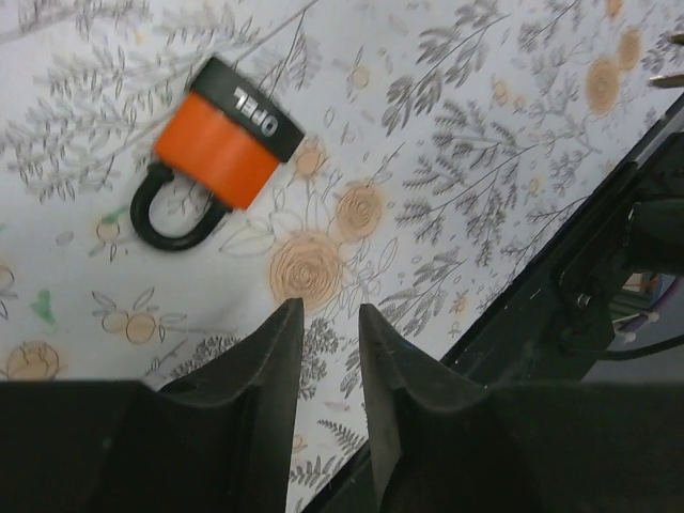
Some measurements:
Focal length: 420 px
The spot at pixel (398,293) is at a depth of twenty-four centimetres.
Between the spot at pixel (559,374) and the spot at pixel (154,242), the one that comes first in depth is the spot at pixel (154,242).
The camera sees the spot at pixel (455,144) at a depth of twenty-four centimetres.
